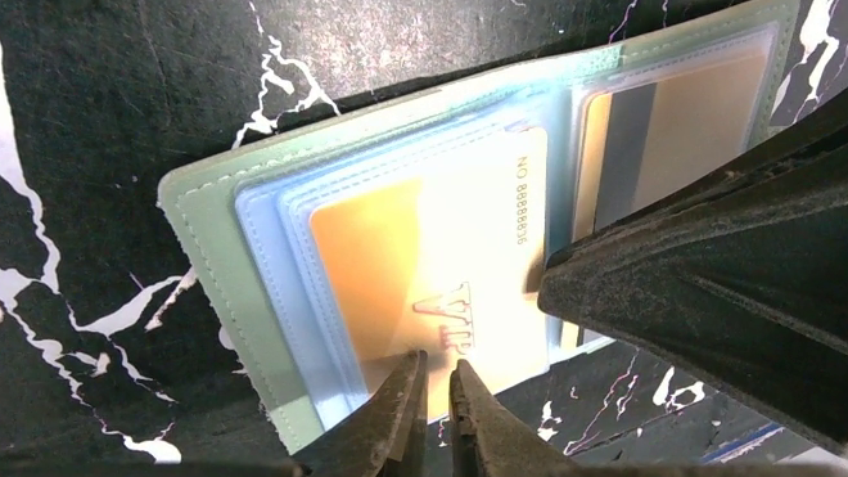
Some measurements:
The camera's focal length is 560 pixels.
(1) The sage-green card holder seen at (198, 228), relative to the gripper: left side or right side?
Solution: left
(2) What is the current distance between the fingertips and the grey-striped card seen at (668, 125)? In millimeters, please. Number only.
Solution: 88
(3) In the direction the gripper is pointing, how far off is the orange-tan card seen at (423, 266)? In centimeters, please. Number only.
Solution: 0.9
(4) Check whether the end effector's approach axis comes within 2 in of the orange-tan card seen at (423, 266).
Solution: yes
